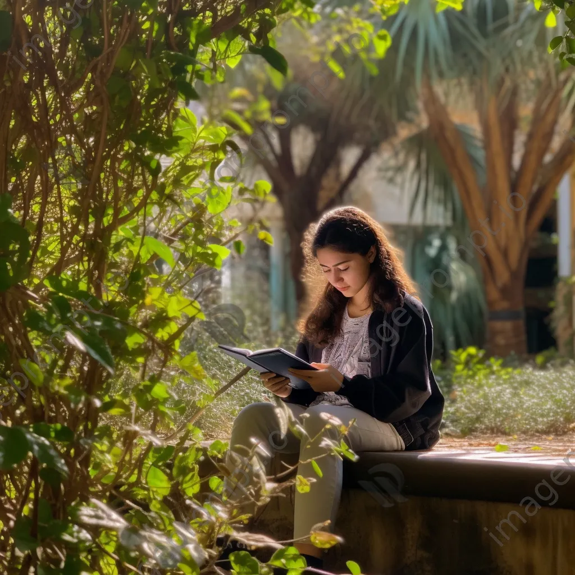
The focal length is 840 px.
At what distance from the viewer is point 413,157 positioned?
10320mm

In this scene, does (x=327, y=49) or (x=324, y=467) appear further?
(x=327, y=49)

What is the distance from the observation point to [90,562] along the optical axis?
1696 millimetres

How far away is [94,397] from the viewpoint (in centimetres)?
153

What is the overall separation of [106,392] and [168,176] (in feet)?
1.69

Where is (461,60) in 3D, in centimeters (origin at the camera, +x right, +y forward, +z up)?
(175, 850, 229)

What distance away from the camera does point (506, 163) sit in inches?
336

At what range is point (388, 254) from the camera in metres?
3.02

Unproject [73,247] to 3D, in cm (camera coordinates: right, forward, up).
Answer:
(-45, 178, 8)

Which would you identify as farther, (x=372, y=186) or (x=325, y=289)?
(x=372, y=186)

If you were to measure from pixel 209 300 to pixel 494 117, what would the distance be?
4.40 m

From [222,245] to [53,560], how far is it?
84 centimetres

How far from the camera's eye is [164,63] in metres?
1.66

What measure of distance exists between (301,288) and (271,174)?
1755 mm

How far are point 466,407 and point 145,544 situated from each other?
137 inches

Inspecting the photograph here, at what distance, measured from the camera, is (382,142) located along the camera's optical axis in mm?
12359

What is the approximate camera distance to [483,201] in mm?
8500

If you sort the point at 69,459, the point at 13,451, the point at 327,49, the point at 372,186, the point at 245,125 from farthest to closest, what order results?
the point at 372,186, the point at 327,49, the point at 245,125, the point at 69,459, the point at 13,451

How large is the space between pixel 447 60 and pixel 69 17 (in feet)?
23.8

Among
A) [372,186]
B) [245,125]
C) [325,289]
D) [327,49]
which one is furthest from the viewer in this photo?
[372,186]

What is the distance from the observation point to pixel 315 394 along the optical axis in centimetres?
297

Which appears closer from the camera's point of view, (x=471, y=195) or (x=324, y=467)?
(x=324, y=467)

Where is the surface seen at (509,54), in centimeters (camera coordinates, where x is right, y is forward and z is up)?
(214, 810, 225)
